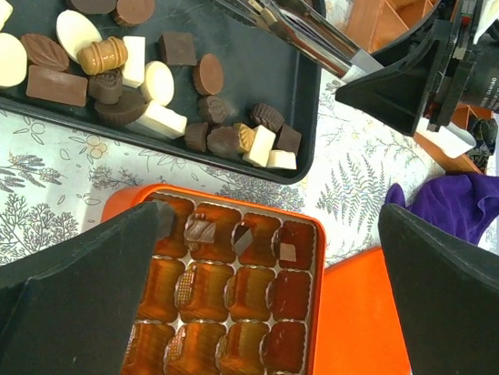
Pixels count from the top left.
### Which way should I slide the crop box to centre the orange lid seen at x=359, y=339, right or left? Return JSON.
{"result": "right"}

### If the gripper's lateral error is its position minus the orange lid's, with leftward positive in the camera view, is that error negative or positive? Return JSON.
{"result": "positive"}

